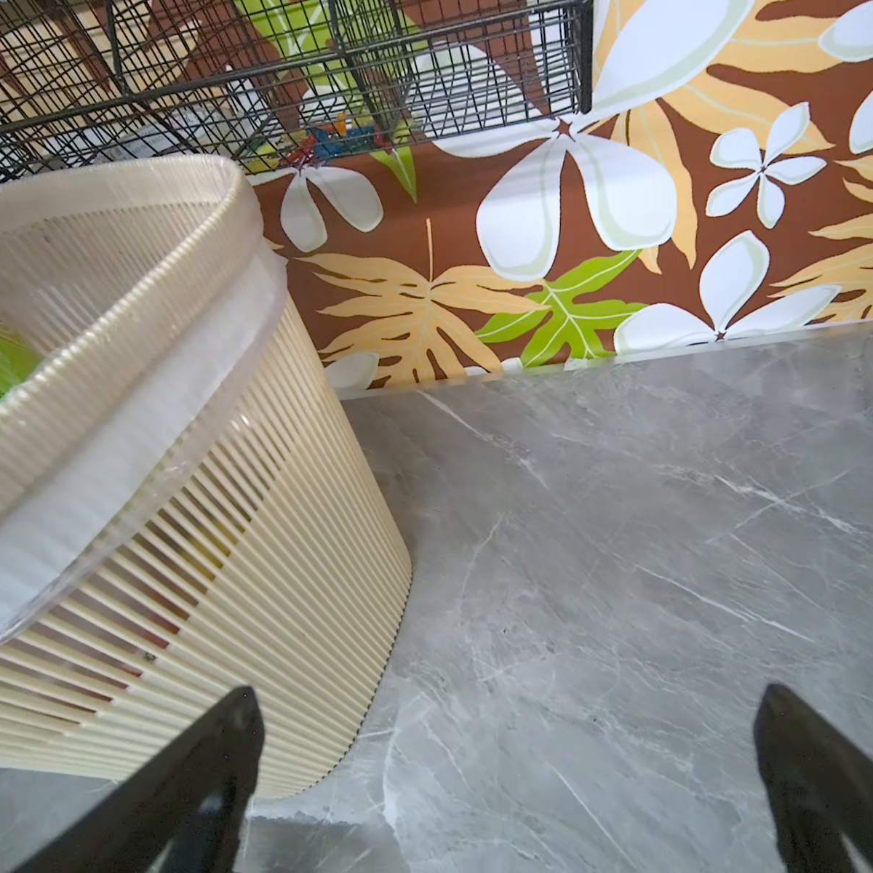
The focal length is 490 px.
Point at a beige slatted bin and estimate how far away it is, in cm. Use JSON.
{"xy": [12, 638], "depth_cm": 14.4}
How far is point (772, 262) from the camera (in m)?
0.486
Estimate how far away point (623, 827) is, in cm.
28.9
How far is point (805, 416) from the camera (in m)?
0.446
